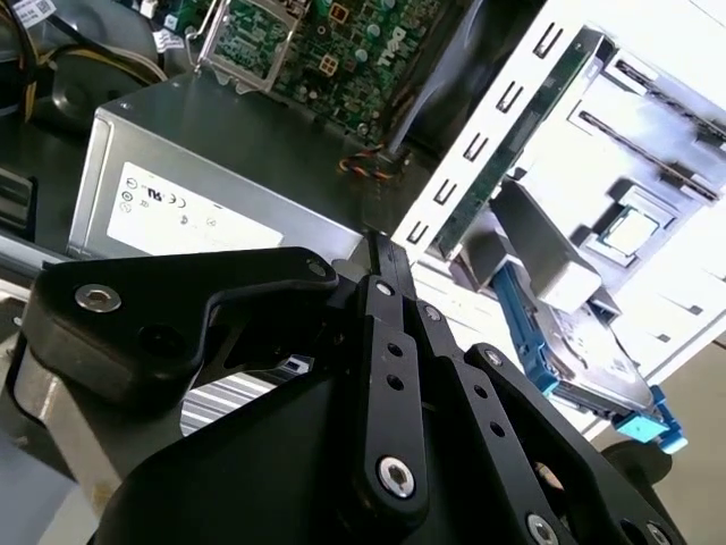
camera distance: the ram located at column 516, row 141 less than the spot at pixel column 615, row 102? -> yes
